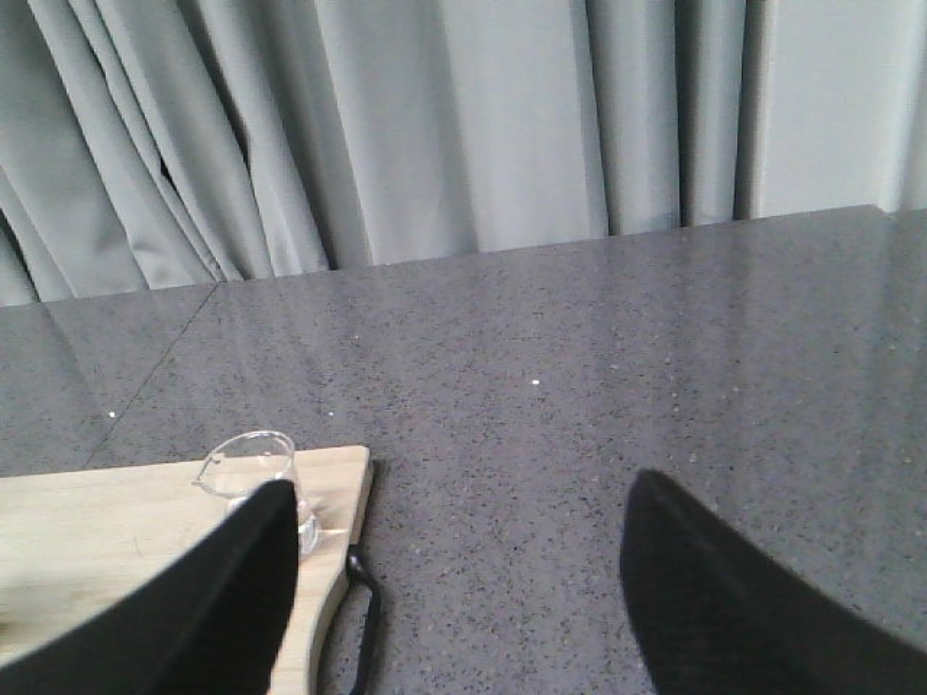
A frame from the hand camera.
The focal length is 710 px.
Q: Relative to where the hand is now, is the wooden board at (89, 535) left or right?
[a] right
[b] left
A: [b] left
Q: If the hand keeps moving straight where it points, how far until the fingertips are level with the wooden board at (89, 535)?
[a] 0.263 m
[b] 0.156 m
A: [a] 0.263 m
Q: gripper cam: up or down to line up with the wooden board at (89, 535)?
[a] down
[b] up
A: [a] down
